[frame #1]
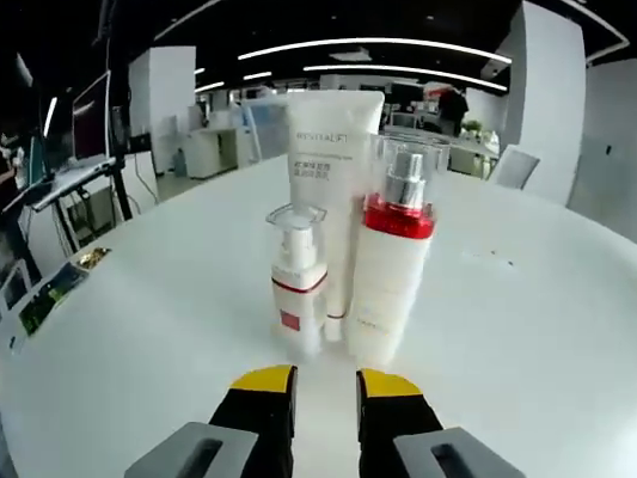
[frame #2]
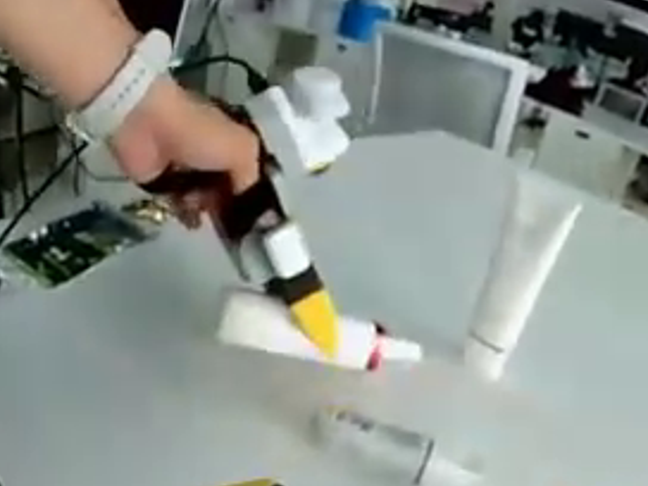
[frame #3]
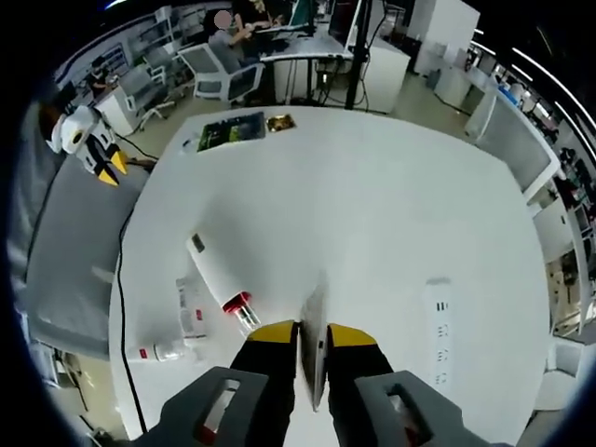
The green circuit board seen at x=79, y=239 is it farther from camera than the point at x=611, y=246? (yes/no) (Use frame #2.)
No.
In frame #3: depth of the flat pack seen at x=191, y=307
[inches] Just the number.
8.1
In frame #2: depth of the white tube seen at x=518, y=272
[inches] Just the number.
14.8
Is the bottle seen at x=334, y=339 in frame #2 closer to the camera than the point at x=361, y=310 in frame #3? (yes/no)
No.
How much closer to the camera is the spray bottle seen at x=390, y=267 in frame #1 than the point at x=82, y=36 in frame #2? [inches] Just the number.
4.9
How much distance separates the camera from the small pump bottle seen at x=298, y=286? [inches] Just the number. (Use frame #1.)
5.5
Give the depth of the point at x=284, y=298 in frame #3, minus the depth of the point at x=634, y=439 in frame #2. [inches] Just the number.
-4.6
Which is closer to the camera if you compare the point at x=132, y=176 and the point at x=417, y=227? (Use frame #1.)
point at x=417, y=227
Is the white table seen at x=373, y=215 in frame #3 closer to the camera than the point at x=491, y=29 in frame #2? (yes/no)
Yes.
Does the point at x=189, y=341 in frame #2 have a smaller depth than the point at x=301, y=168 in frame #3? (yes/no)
No.
